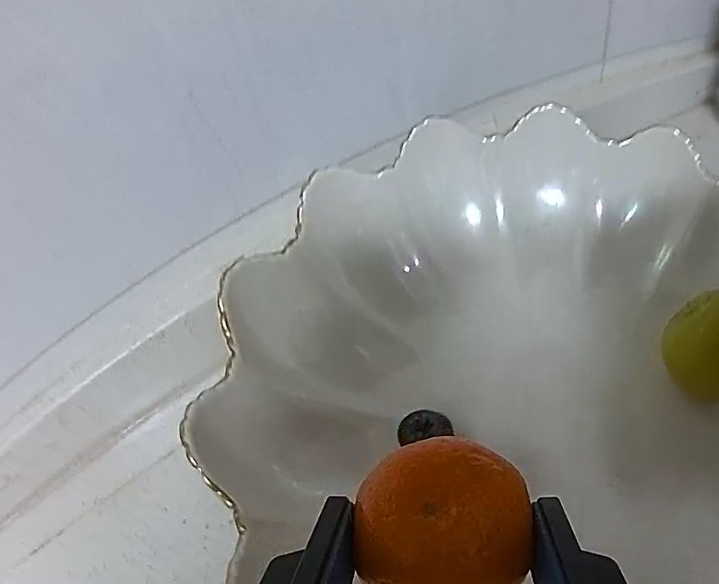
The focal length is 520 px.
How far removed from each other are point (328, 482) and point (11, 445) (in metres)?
0.17

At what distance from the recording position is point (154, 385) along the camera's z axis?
250mm

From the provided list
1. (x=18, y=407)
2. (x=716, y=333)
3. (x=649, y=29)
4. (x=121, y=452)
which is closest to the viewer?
(x=716, y=333)

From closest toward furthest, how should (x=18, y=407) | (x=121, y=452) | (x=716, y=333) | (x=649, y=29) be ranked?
(x=716, y=333), (x=18, y=407), (x=121, y=452), (x=649, y=29)

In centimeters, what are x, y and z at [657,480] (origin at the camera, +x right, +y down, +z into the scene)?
(12.2, 7.6, 18.0)

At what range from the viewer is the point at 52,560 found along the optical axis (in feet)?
0.70

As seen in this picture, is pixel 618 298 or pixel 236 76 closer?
pixel 236 76

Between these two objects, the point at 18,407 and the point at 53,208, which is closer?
the point at 53,208

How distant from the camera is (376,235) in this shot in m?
0.24

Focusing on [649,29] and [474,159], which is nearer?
[474,159]

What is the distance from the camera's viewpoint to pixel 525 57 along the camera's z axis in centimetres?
26.5

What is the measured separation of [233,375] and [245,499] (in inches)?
1.85

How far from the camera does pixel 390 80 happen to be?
0.23 meters

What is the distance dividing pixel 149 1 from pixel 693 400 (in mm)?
275

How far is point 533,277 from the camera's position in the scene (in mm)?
252

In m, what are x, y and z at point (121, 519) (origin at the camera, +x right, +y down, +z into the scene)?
(-0.123, 0.106, 0.224)

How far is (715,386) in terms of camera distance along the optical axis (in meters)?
0.18

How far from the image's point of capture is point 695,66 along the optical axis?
12.72 inches

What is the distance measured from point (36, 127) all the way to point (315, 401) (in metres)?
0.16

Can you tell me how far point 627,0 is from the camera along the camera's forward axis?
26.4cm

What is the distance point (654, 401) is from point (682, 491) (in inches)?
1.71

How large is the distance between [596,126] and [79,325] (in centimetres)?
32.4

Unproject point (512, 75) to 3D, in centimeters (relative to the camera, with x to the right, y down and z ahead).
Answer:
(8.0, -12.5, 26.8)
